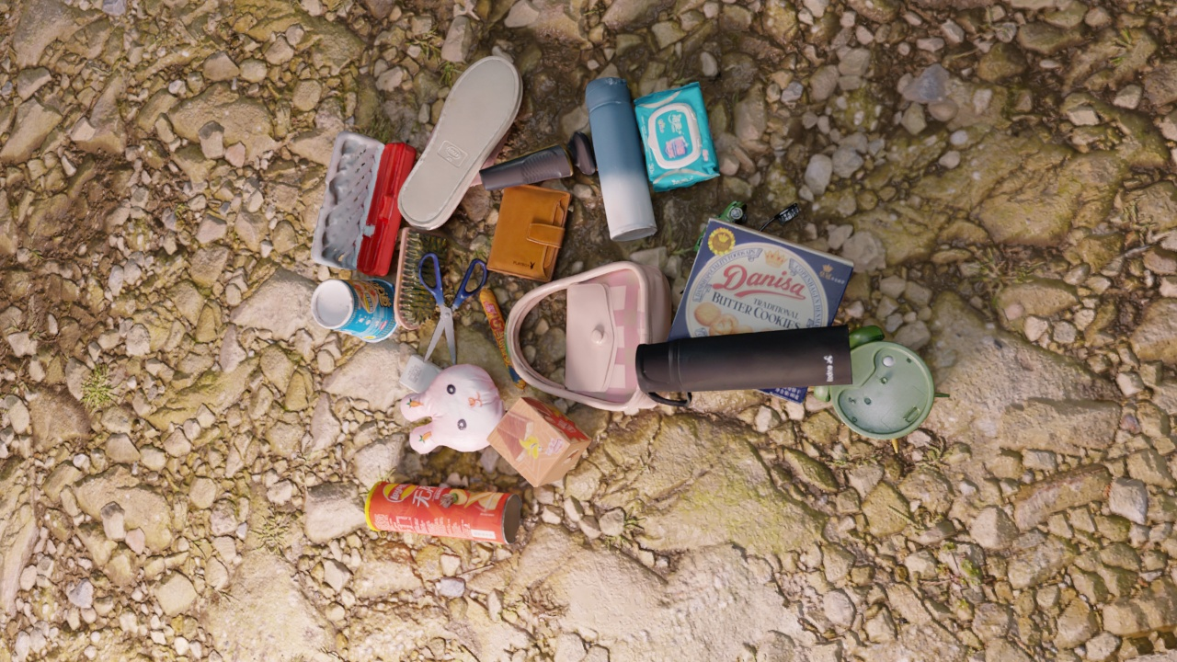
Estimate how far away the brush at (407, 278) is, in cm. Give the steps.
Edges: (425, 230), (413, 329)
Physical size parallel to the image plane ≈ 14.5 cm
Size in the image = √((425 − 413)² + (329 − 230)²) = 100 px
Focal length ≈ 840 px
Depth = focal length × physical size / size in the image = 840 × 14.5 / 100 = 121.8 cm
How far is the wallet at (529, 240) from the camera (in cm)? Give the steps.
Edges: (540, 186), (519, 277)
Physical size parallel to the image plane ≈ 13.1 cm
Size in the image = √((540 − 519)² + (277 − 186)²) = 93 px
Depth = focal length × physical size / size in the image = 840 × 13.1 / 93 = 118.3 cm
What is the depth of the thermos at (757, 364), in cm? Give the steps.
Edges: (635, 371), (850, 353)
Physical size parallel to the image plane ≈ 25.2 cm
Size in the image = √((850 − 635)² + (371 − 353)²) = 216 px
Depth = focal length × physical size / size in the image = 840 × 25.2 / 216 = 98.0 cm
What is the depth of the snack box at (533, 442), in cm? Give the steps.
Edges: (509, 408), (573, 468)
Physical size parallel to the image plane ≈ 11.7 cm
Size in the image = √((573 − 509)² + (468 − 408)²) = 88 px
Depth = focal length × physical size / size in the image = 840 × 11.7 / 88 = 111.7 cm
